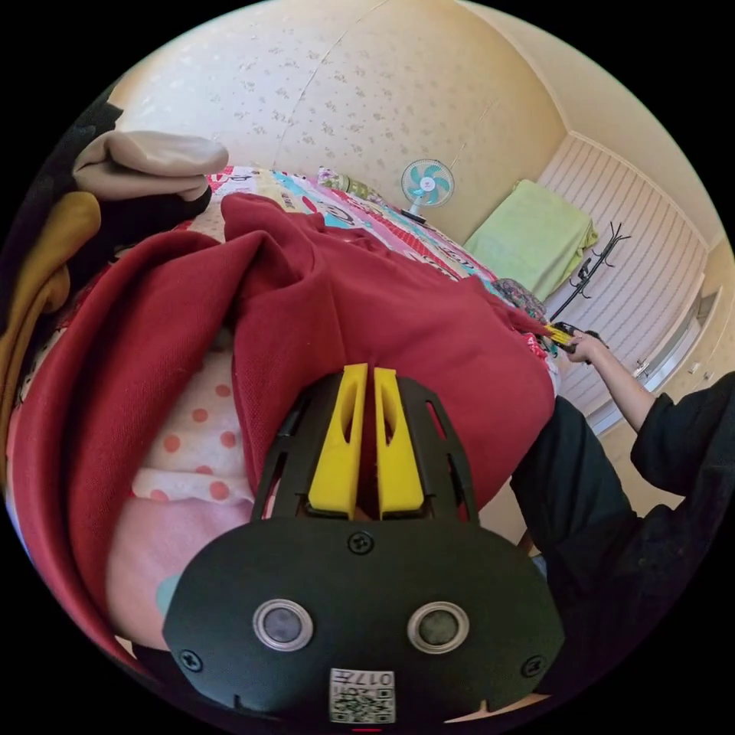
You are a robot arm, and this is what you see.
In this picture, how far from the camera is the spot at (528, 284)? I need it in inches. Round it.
Its depth is about 71 inches.
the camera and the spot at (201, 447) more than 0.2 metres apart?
No
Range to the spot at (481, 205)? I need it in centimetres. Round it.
Maybe 182 centimetres.
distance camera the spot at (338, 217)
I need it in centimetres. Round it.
It's roughly 53 centimetres from the lens.
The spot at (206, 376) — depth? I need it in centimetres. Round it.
Somewhere near 10 centimetres.
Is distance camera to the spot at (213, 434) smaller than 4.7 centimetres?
No
